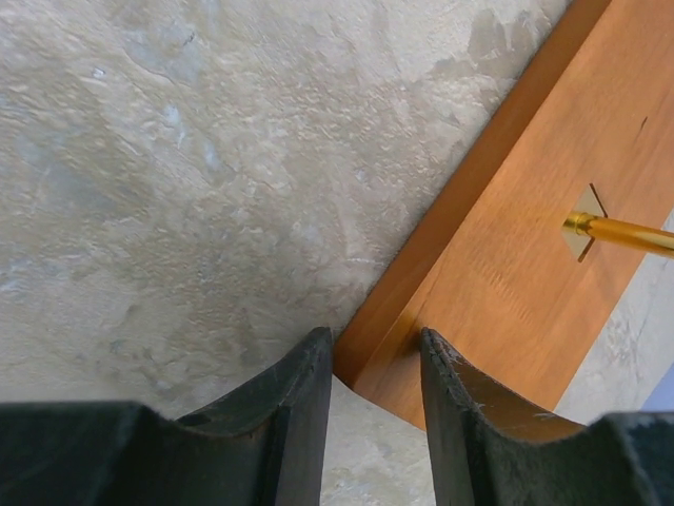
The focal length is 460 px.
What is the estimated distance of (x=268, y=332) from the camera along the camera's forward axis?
0.143 m

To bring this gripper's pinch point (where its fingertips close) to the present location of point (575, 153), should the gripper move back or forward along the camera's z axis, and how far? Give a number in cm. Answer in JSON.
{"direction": "forward", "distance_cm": 2.0}

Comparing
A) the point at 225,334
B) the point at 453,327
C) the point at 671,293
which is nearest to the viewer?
the point at 225,334

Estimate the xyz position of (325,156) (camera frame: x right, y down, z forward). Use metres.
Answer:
(-0.003, -0.029, 0.138)

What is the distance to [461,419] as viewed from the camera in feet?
0.243

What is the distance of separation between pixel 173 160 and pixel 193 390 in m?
0.065

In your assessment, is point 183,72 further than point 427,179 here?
No

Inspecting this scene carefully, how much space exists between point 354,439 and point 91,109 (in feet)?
0.450

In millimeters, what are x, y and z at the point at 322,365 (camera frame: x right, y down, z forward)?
(-3, 26, 106)

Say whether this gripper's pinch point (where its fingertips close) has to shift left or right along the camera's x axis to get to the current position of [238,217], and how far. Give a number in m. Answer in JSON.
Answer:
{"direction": "left", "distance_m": 0.040}

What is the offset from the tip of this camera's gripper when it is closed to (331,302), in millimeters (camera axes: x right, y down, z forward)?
(-15, -12, 5)

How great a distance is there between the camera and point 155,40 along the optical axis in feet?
0.359

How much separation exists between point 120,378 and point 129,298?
2.2 centimetres

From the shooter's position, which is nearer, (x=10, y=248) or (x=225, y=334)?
(x=10, y=248)

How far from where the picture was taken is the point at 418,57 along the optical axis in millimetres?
145

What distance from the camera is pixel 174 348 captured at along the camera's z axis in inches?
5.12

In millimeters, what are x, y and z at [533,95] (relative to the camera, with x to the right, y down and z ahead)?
(70, -56, 157)

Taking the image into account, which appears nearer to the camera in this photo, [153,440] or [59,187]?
[153,440]

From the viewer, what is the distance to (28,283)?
110mm

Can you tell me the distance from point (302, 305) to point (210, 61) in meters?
0.074

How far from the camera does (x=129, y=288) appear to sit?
4.74 inches

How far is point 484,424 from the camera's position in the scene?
67mm

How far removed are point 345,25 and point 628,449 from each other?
0.129 m

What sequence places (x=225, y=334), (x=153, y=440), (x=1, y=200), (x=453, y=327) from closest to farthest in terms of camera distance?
(x=153, y=440), (x=1, y=200), (x=225, y=334), (x=453, y=327)

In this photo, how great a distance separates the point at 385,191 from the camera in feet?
0.499

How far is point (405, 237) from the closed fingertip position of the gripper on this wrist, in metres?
0.038

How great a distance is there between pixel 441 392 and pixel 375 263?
0.244 feet
